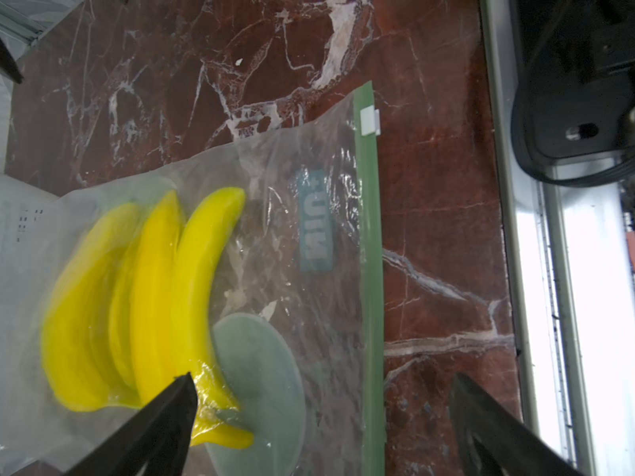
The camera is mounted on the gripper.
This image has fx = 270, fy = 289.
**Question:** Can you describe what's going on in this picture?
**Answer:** A translucent zip bag with a green seal strip lies on a dark red-brown marble surface, with several yellow, banana-like objects inside it. Two dark gripper fingers reach in from the bottom edge. On the right there is a pale metallic frame or rail with a black item and a dark cable.

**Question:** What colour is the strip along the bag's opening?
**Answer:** It is green.

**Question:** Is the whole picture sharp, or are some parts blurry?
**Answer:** The bag and the stone surface are fairly sharp, but the dark gripper fingers at the bottom are blurry.

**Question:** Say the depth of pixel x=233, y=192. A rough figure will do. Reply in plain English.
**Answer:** Pixel x=233, y=192 sits 206 mm from the camera.

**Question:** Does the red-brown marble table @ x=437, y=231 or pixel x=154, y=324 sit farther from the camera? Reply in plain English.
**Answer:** As for the red-brown marble table @ x=437, y=231 and pixel x=154, y=324, the farther away is pixel x=154, y=324.

